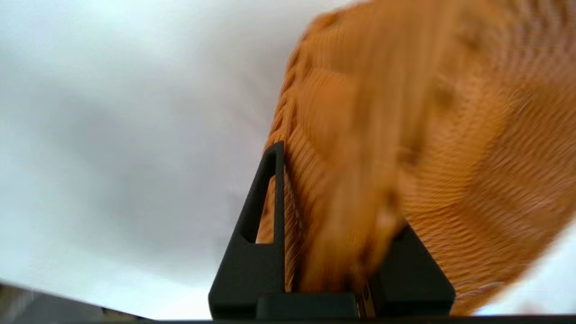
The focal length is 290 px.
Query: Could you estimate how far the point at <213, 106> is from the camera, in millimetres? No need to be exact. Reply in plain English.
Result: Looking through the camera, the point at <213, 106> is about 180 millimetres away.
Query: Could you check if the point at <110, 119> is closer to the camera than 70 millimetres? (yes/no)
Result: No.
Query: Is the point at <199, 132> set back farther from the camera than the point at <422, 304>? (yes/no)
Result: Yes.
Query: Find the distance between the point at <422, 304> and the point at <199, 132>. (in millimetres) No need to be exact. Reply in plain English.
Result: Going straight from the point at <422, 304> to the point at <199, 132> covers 154 millimetres.
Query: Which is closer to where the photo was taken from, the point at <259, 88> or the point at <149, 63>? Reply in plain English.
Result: Out of the point at <259, 88> and the point at <149, 63>, closest to the camera is the point at <149, 63>.
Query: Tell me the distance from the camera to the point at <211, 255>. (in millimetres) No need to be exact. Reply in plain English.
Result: Along the camera's viewing axis, the point at <211, 255> is 216 millimetres out.
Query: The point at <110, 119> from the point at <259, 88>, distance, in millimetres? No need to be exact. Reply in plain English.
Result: Measured in 3D, the distance from the point at <110, 119> to the point at <259, 88> is 87 millimetres.
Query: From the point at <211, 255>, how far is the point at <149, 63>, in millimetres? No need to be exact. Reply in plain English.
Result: The Euclidean distance from the point at <211, 255> to the point at <149, 63> measures 137 millimetres.
